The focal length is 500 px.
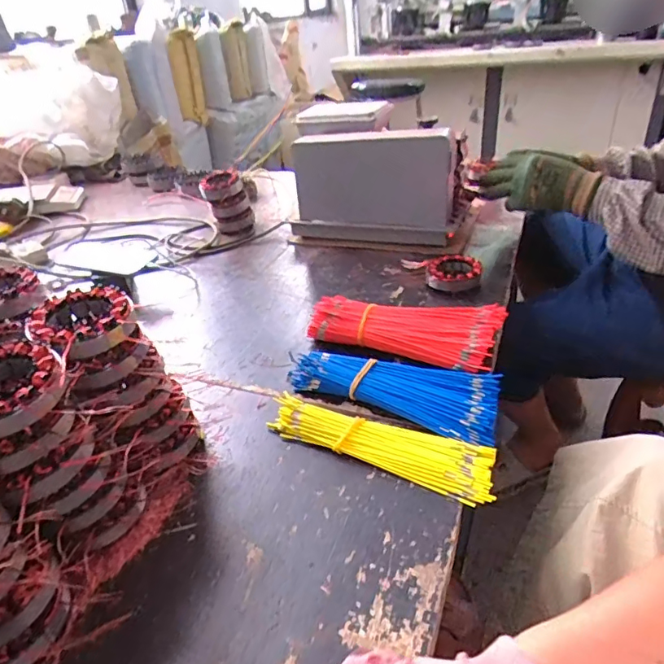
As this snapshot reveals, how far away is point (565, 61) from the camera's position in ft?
6.64

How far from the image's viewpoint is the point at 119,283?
33.10 inches

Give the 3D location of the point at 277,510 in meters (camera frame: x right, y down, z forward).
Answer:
(-0.053, 0.171, 0.479)

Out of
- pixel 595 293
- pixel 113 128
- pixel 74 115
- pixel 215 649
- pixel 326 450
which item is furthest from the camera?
pixel 113 128

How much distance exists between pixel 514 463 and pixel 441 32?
226.4 cm

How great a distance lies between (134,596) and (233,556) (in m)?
0.09

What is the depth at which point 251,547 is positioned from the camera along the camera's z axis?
449 mm

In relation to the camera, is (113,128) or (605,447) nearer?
(605,447)

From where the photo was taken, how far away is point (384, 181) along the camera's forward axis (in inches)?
34.63

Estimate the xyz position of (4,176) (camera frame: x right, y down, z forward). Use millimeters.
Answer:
(-954, -451, 1454)

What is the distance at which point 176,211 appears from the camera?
3.940 feet

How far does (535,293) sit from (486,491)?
0.84 metres

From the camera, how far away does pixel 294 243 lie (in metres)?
1.01

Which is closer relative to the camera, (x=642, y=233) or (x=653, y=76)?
(x=642, y=233)

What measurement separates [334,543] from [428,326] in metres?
0.30

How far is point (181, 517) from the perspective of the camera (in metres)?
0.48

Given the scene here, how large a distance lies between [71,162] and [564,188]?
4.459ft

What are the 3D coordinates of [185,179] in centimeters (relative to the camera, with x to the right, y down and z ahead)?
(-39.3, -40.8, 133.5)

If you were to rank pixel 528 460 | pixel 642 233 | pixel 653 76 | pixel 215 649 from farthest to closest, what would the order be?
pixel 653 76, pixel 528 460, pixel 642 233, pixel 215 649

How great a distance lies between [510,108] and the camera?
7.714 ft

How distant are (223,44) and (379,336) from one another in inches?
84.32

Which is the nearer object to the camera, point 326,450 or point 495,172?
point 326,450

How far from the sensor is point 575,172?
77.3 cm
